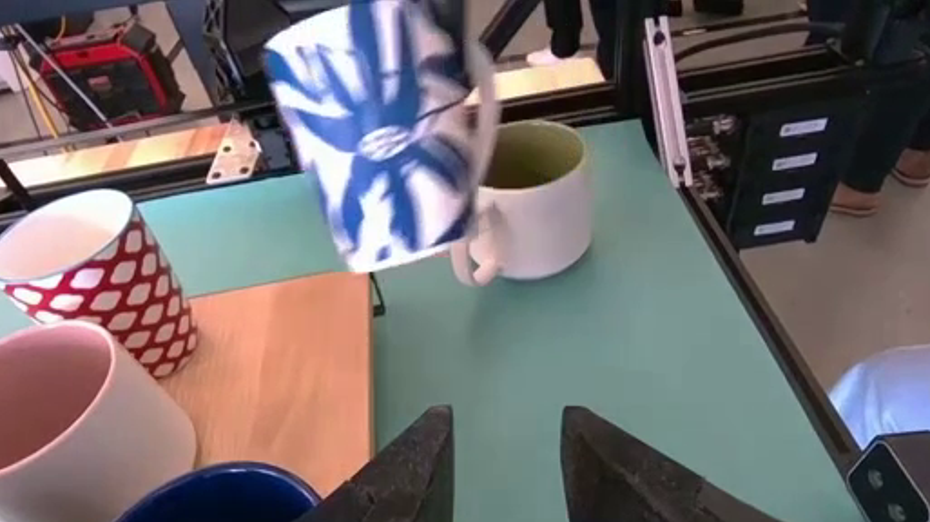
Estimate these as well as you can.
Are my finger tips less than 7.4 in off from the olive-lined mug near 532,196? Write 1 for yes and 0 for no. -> 0
